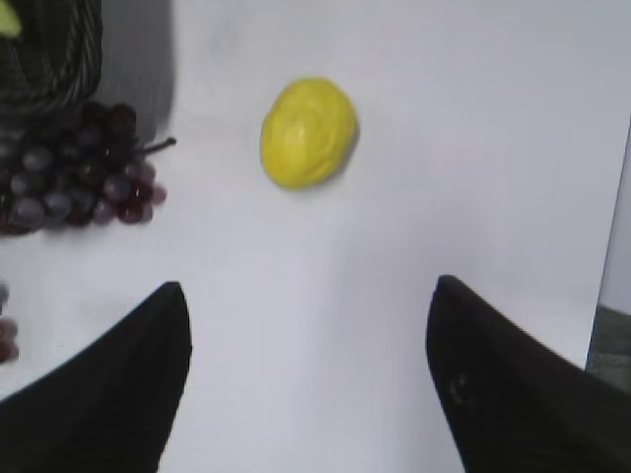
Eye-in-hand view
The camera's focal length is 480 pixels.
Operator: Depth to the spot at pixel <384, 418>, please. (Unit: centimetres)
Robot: about 37.7 cm
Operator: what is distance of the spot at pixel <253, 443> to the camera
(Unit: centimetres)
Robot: about 37.4 cm
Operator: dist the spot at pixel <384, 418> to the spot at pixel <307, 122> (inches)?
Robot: about 9.3 in
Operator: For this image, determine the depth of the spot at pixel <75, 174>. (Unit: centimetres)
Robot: about 30.6 cm
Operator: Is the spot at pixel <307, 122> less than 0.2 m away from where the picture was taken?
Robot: no
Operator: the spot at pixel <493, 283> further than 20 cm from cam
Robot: yes
